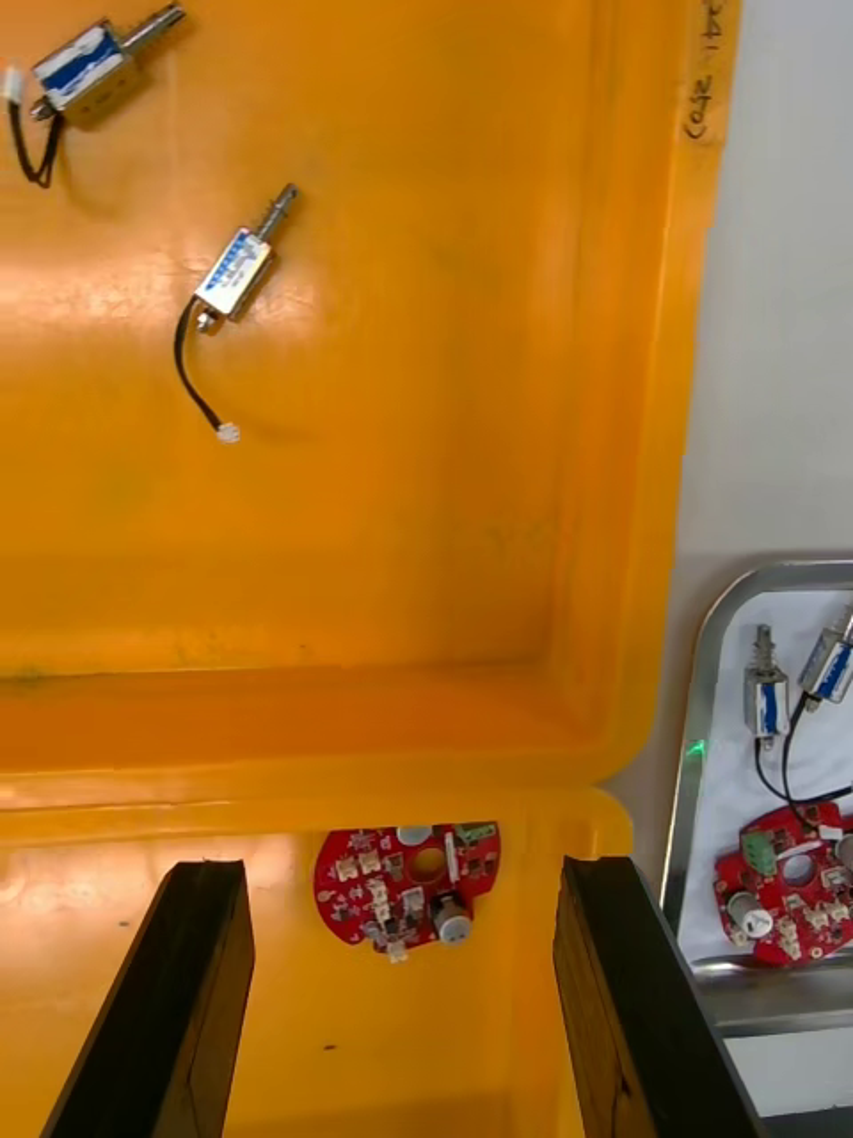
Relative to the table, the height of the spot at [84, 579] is zero millimetres.
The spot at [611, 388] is thirty-five millimetres above the table.
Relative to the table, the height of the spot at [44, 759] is fifty-six millimetres.
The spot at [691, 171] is sixty-six millimetres above the table.
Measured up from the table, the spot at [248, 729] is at forty-two millimetres.
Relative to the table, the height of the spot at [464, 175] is zero millimetres.
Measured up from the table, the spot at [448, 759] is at sixty-five millimetres.
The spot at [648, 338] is sixty-three millimetres above the table.
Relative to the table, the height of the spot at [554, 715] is forty-four millimetres.
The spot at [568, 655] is fifteen millimetres above the table.
